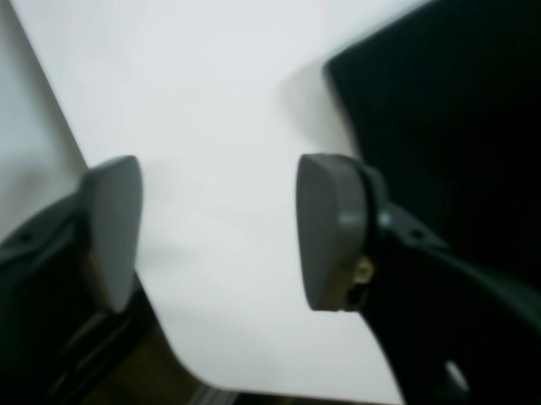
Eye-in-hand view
[request] Guess how far the spot at pixel (406,76) is from the lens.
[reply] roughly 7.2 inches
[request] What's the z-distance of the spot at pixel (116,63) from the camera?
[reply] roughly 9.8 inches
[request] distance camera the spot at pixel (455,124)
[reply] roughly 7.2 inches
